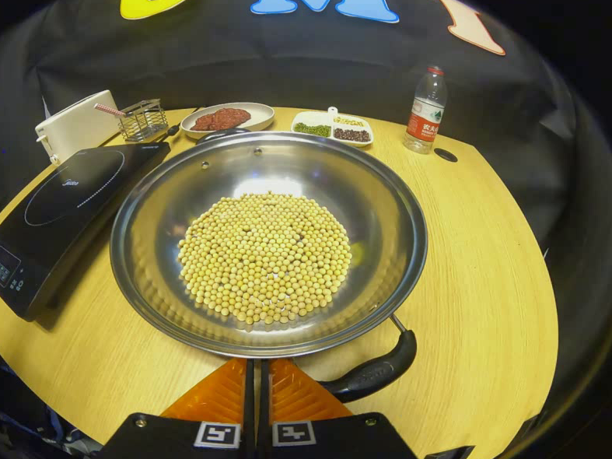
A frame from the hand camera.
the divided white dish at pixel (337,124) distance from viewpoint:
18.9 inches
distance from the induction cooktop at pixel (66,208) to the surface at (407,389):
17.7 inches
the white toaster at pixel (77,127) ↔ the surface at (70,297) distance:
18.9 inches
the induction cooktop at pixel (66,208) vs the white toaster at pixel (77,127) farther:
The white toaster
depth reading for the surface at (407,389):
6.2 inches
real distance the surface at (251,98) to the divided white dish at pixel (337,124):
10.8 inches
